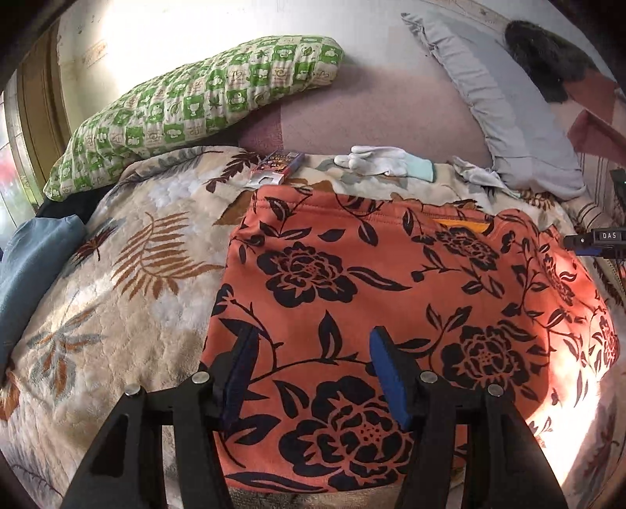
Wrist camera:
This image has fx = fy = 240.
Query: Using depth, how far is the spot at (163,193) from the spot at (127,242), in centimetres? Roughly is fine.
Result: About 12 centimetres
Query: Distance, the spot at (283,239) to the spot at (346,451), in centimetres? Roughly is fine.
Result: About 17 centimetres
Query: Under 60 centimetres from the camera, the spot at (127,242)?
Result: Yes
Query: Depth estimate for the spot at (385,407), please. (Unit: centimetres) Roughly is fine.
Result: About 11 centimetres
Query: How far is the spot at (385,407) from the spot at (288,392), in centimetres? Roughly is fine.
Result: About 6 centimetres
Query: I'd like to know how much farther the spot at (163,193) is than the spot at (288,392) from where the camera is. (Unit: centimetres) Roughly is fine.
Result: About 21 centimetres
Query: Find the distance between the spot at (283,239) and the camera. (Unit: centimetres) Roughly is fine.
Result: About 21 centimetres
